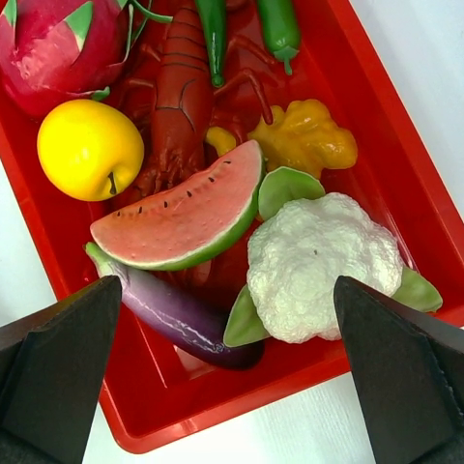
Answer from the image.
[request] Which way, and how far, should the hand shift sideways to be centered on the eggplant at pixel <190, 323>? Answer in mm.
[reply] 29 mm left
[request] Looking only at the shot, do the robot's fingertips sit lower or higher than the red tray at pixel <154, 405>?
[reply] higher
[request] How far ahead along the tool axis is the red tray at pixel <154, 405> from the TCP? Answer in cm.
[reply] 1.5 cm
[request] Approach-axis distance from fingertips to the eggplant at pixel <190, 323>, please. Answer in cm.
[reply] 6.1 cm
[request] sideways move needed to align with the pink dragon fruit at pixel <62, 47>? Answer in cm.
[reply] 12.6 cm left
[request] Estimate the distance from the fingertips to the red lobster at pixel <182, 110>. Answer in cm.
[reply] 20.0 cm
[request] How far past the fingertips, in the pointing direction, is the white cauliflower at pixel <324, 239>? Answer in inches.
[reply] 3.3 in
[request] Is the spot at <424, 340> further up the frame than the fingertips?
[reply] no
